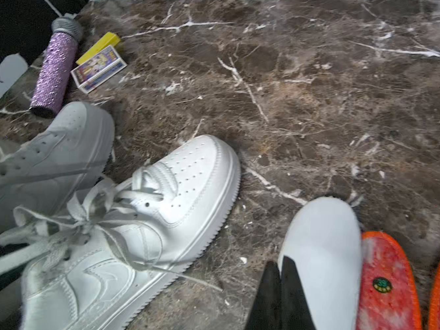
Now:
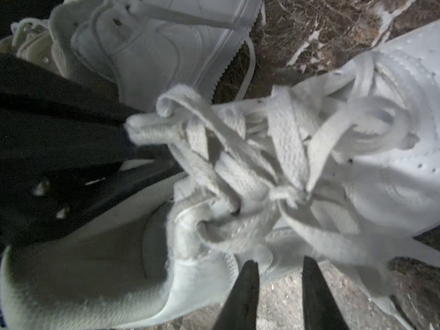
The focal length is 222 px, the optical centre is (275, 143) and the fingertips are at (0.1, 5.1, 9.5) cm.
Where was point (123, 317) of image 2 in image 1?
out of view
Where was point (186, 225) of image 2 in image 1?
[33, 271]
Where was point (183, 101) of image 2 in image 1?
[30, 211]
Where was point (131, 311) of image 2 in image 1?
out of view
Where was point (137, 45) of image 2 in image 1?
[1, 203]
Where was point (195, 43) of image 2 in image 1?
[53, 188]
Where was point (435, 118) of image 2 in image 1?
[170, 184]
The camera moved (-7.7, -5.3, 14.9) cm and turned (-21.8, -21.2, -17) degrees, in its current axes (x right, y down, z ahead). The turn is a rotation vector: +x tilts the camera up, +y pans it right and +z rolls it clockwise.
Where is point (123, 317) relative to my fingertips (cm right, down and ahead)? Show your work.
Same point in image 1: out of view, so can't triangulate
Depth by eye: about 10.6 cm
Right of the camera: about -7.3 cm
Down from the camera: about 7.8 cm
From the fingertips = (right, down, depth) - fingertips = (-7.3, 7.8, 10.6) - (0.1, 5.1, 9.5) = (-7.4, 2.7, 1.1) cm
If I closed now, would that point be between the fingertips? no
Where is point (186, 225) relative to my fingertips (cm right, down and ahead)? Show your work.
Same point in image 1: (33, 271)
Lens distortion: small, but non-square pixels can throw off triangulation
Depth by eye: about 7.9 cm
Right of the camera: about -3.2 cm
Down from the camera: about 2.7 cm
From the fingertips = (right, down, depth) - fingertips = (-3.2, 2.7, 7.9) - (0.1, 5.1, 9.5) = (-3.3, -2.4, -1.6) cm
If I closed now, would that point be between the fingertips? no
